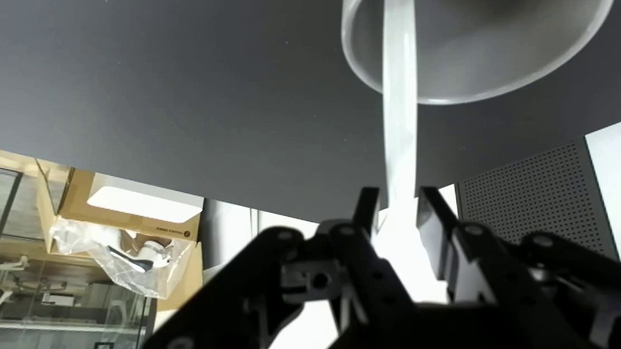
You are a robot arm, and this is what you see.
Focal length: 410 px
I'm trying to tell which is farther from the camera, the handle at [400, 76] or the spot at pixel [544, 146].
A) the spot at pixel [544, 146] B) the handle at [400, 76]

A

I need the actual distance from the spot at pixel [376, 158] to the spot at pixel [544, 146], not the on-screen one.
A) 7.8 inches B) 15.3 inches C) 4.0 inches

A

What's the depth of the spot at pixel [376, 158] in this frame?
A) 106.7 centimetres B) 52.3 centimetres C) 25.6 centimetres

B

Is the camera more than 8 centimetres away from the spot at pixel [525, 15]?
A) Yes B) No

A

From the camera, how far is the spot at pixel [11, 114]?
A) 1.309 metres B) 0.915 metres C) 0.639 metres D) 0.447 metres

D

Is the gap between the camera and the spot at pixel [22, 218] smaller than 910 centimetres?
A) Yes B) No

A

